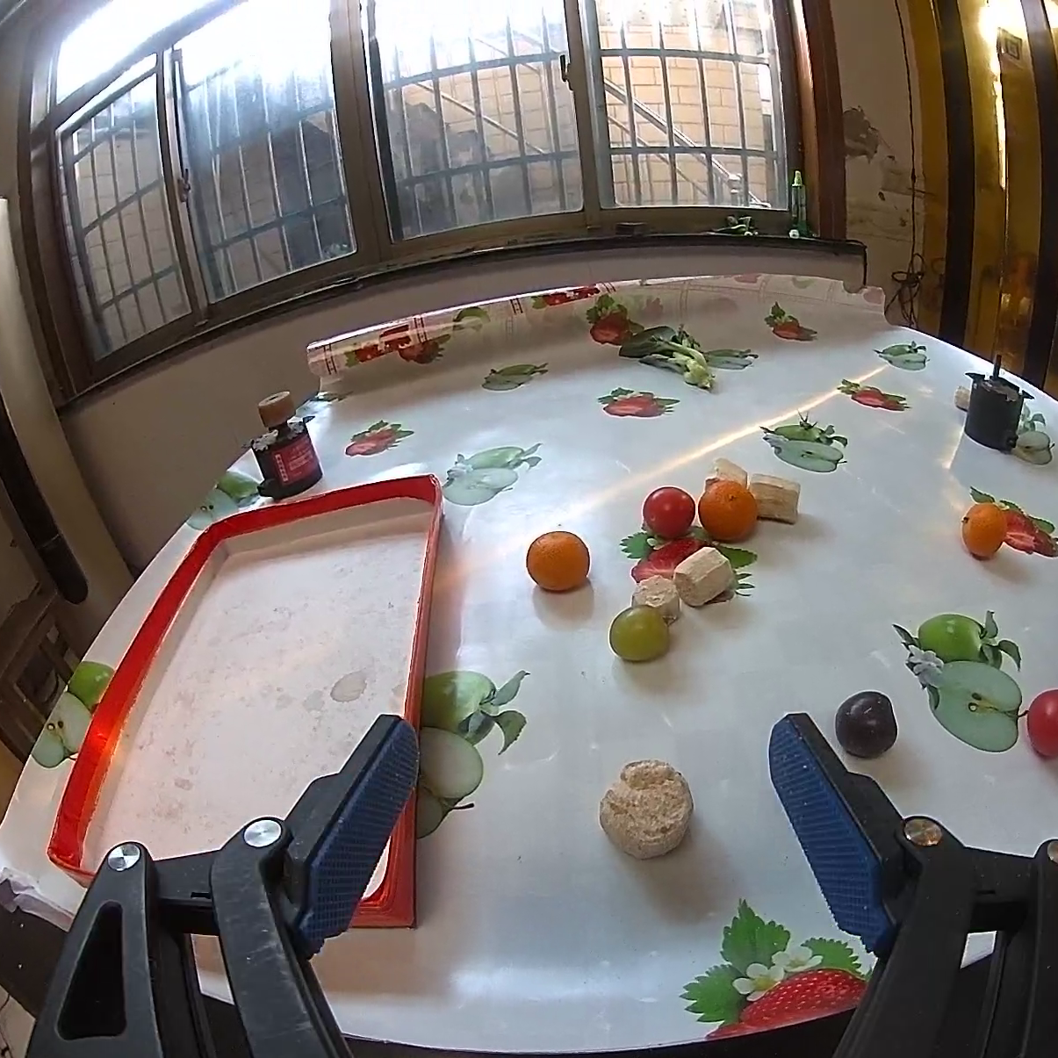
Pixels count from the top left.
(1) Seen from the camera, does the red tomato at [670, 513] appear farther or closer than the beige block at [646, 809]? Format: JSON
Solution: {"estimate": "farther"}
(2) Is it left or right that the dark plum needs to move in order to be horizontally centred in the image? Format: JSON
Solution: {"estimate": "left"}
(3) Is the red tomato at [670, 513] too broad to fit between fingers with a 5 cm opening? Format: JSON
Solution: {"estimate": false}
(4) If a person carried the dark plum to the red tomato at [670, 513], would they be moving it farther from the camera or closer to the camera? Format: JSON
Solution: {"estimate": "farther"}
